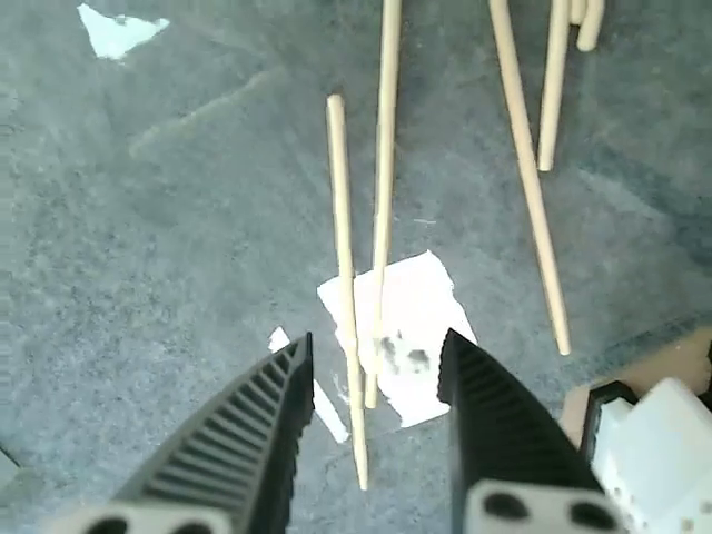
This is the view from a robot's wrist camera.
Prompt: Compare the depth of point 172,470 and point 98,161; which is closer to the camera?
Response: Point 172,470.

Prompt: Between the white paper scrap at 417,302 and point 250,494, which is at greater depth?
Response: The white paper scrap at 417,302.

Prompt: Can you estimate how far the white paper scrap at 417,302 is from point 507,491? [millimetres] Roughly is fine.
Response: 150 millimetres.

